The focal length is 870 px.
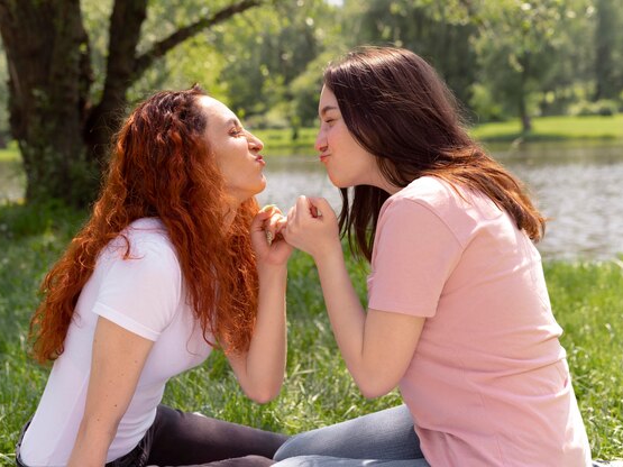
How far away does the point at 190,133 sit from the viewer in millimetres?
2416

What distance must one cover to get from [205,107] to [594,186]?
51.1 ft

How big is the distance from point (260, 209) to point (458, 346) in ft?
3.19

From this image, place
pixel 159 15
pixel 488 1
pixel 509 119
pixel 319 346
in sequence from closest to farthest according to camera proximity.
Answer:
pixel 319 346, pixel 488 1, pixel 159 15, pixel 509 119

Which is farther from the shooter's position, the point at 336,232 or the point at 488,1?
the point at 488,1

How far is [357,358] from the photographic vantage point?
2.16 metres

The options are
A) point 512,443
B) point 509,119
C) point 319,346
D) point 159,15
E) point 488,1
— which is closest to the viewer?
point 512,443

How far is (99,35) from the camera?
42.6 feet

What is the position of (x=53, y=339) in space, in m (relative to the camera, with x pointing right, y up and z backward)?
(-0.69, -0.29, -2.35)

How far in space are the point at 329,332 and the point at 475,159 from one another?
2621mm

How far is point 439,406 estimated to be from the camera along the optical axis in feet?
6.99

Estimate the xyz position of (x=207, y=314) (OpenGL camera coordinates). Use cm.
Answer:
(-28, -22, -232)

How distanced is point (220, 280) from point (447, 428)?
2.43 ft

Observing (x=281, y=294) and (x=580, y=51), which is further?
(x=580, y=51)

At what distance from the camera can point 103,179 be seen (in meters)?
3.26

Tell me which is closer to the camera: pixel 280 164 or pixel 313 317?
pixel 313 317

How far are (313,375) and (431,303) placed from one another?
2160 mm

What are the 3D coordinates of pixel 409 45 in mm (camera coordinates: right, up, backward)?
(3436, 6615, -30641)

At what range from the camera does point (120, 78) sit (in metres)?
9.32

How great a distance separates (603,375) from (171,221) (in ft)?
7.88

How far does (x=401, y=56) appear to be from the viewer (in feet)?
7.95

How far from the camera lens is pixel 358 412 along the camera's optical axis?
3767 millimetres

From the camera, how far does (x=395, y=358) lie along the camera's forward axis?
2.10 metres
